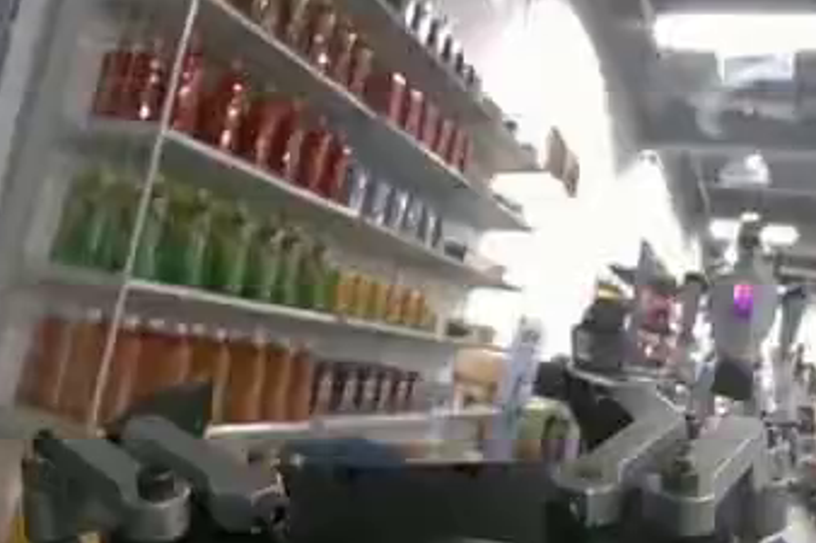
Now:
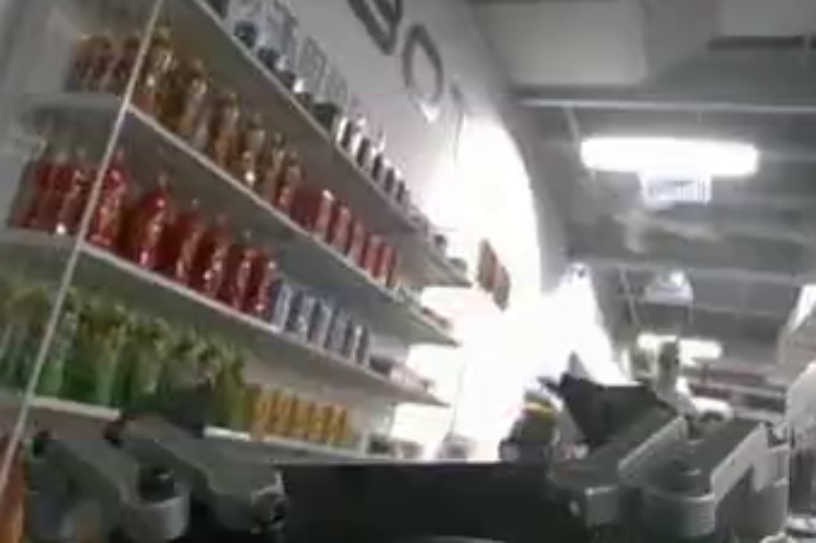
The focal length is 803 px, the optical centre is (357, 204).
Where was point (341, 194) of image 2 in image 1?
[413, 78]
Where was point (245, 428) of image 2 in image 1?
[328, 310]
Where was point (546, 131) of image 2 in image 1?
[617, 11]
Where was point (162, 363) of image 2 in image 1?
[248, 247]
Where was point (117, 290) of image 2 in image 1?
[201, 176]
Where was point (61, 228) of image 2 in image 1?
[144, 115]
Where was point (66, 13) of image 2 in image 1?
out of view
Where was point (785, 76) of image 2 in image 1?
out of view
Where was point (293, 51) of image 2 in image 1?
out of view
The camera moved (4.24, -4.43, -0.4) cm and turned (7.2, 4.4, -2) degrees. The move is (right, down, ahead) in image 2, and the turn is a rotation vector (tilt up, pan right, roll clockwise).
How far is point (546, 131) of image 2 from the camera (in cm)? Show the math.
Same point in image 1: (617, 11)
Lens distortion: small
Without the rotation = (617, 11) rotated by (-7.2, -4.4, 2) degrees = (550, 126)
Disparity in y = 126 - 131 = -5 px, too small to triangulate
Estimated depth ≈ 692.3 cm
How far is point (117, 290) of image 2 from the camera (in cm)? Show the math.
Same point in image 1: (201, 176)
Lens distortion: small
Without the rotation = (201, 176) rotated by (-7.2, -4.4, 2) degrees = (135, 271)
Disparity in y = 271 - 290 = -19 px
Pixels from centre = 271 - 204 = 67 px
Depth = (focal length * move down - pixels from centre * move ahead) / disparity = (803 * (-4.43) - 67 * (-0.4)) / (-19) = (-3557.29 - (-26.8)) / (-19) = -3530.49 / (-19) = 185.8 cm
